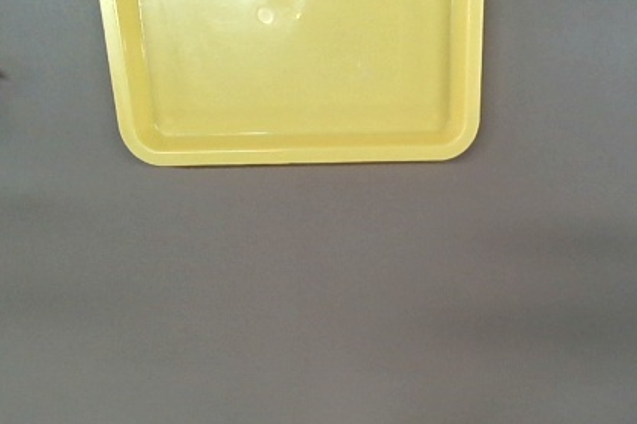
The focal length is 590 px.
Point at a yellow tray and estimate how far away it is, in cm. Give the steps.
Location: (295, 34)
Opposite edges: (105, 31), (482, 31)
Size in pixels = 482 − 105 = 377 px
Physical size ≈ 33.4 cm
Distance from the camera = focal length × physical size / size in pixels = 590 × 33.4 / 377 = 52.3 cm
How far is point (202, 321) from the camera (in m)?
0.64
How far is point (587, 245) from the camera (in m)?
0.61
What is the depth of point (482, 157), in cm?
58.3
